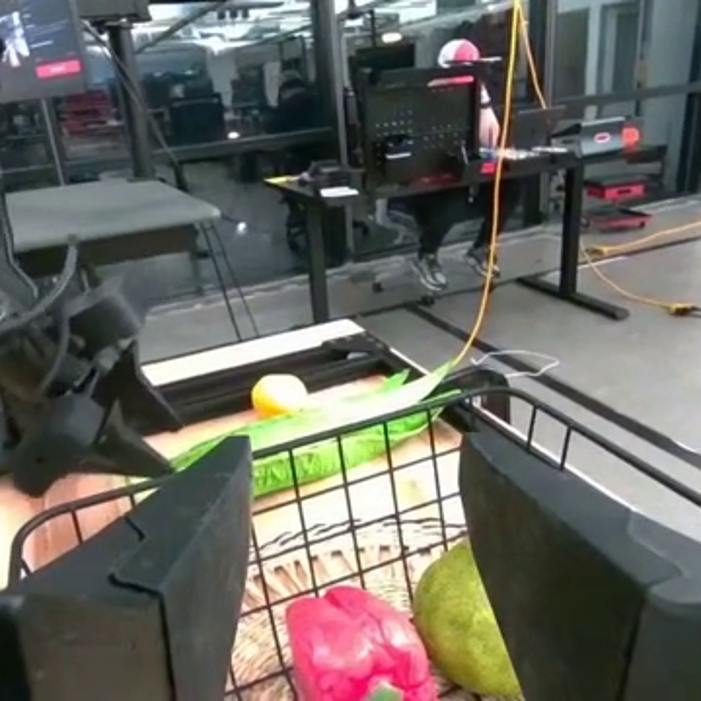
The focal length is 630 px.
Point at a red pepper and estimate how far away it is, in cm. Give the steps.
Location: (357, 649)
Edges: (291, 643), (421, 643)
Span in pixels = 421 - 291 = 130 px
Real span ≈ 6.3 cm
Distance from the camera = focal length · real span / span in pixels = 630 · 6.3 / 130 = 30.5 cm
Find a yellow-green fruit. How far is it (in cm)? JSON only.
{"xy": [456, 624], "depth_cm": 31.2}
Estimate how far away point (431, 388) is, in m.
0.595
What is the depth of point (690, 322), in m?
2.725
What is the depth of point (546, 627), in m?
0.076
